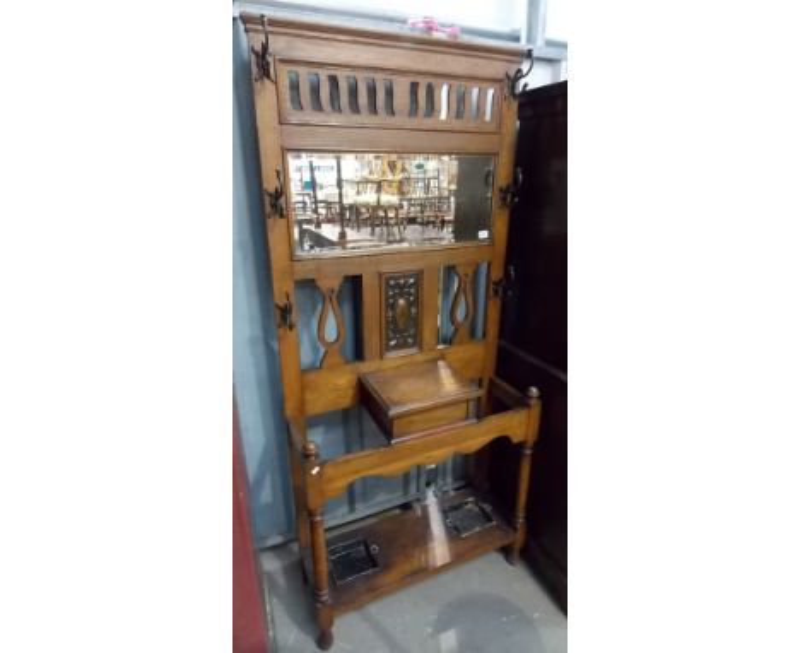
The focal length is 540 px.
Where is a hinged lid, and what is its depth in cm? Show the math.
Location: (417, 397)
Edges: (363, 400), (482, 392)
Size in pixels = sqrt((482 - 363)^2 + (400 - 392)^2) = 119 px
True size ≈ 36.9 cm
Distance from the camera = focal length * true size / size in pixels = 540 * 36.9 / 119 = 167.4 cm
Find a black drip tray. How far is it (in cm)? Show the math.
Location: (469, 517)
Edges: (445, 518), (491, 515)
Size in pixels = sqrt((491 - 445)^2 + (518 - 515)^2) = 46 px
True size ≈ 18.1 cm
Distance from the camera = focal length * true size / size in pixels = 540 * 18.1 / 46 = 212.5 cm
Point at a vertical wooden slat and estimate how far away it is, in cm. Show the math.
Location: (279, 238)
Edges: (255, 33), (296, 416)
Size in pixels = sqrt((296 - 255)^2 + (416 - 33)^2) = 385 px
True size ≈ 110.0 cm
Distance from the camera = focal length * true size / size in pixels = 540 * 110.0 / 385 = 154.3 cm
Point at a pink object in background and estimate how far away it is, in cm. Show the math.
Location: (435, 28)
Edges: (409, 21), (460, 35)
Size in pixels = sqrt((460 - 409)^2 + (35 - 21)^2) = 53 px
True size ≈ 15.7 cm
Distance from the camera = focal length * true size / size in pixels = 540 * 15.7 / 53 = 160.0 cm
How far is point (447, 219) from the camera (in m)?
1.742
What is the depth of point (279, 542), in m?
2.113
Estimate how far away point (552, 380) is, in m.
1.748
